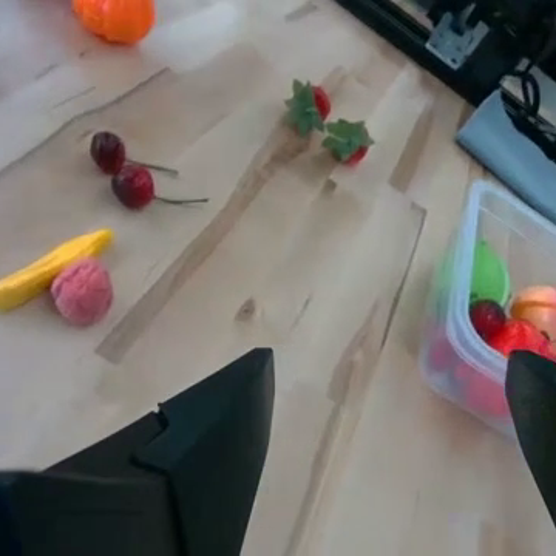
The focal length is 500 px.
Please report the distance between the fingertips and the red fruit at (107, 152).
about 23.8 cm
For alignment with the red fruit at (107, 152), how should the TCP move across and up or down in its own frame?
14.4 cm left, 3.0 cm up
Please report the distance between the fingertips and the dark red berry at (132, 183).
about 21.8 cm
